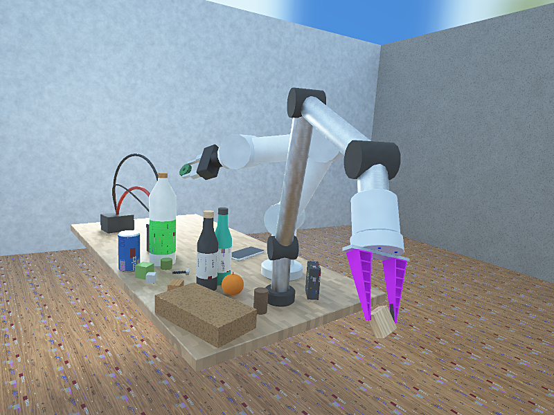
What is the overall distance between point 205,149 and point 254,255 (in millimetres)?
442

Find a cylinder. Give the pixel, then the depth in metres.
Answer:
(260, 300), 0.939 metres

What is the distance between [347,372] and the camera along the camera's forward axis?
1.892m

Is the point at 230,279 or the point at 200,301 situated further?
the point at 230,279

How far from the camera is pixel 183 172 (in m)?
1.295

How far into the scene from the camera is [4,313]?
2.275 meters

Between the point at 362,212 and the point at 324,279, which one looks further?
the point at 324,279

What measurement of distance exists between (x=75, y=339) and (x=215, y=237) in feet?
4.943

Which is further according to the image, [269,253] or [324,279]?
[324,279]

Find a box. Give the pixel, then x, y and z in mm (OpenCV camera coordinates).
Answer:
[206, 313], at (-158, 239, 832)

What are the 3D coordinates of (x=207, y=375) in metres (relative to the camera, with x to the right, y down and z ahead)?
(-0.338, 0.819, 1.799)

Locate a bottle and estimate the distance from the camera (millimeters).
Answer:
(223,245), 1095 millimeters

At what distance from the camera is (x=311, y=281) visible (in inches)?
41.05

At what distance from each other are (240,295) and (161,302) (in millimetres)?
236

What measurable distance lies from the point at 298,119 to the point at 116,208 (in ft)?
3.632

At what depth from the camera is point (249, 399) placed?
165.4cm

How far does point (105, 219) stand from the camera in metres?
1.607

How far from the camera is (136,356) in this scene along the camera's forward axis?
1.921m

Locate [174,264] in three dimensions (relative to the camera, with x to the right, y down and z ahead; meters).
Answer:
(-0.353, 0.196, 1.271)

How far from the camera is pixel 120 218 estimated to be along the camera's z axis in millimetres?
1629
